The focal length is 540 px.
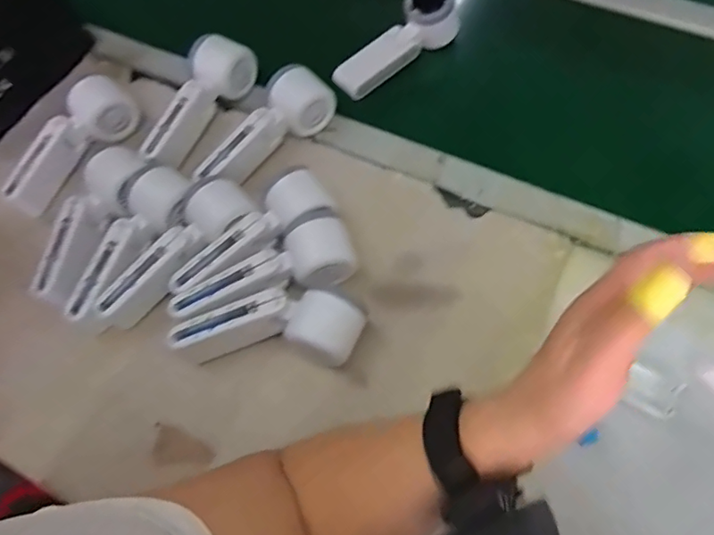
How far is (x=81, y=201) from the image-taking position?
523mm

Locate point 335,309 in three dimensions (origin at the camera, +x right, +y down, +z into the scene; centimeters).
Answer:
(-1.8, 3.6, 45.7)

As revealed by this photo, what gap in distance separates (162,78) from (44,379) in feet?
1.180

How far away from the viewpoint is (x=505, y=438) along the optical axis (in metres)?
0.279

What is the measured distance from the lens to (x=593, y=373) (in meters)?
0.249

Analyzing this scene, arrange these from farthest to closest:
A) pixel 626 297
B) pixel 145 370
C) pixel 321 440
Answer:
1. pixel 145 370
2. pixel 321 440
3. pixel 626 297

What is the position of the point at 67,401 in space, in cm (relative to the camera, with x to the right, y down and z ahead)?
(-24.4, 11.4, 47.6)

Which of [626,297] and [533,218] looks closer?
[626,297]

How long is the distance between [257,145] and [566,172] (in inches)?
22.12

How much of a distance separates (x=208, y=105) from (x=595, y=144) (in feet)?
1.998

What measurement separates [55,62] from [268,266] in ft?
1.212

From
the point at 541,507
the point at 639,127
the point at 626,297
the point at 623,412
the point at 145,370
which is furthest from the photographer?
the point at 639,127

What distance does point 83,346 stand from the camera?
496mm

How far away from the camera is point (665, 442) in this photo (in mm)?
398

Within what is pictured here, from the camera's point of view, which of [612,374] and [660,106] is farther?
[660,106]

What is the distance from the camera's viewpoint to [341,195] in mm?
534

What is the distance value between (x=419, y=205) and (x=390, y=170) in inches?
2.00

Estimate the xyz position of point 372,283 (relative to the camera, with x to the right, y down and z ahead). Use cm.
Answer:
(1.5, 1.5, 50.2)

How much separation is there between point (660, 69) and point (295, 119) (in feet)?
1.886

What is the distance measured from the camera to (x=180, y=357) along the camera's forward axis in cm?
48.6

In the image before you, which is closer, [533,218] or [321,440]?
[321,440]

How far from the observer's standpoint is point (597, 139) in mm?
851

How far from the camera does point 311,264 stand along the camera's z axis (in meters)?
0.488
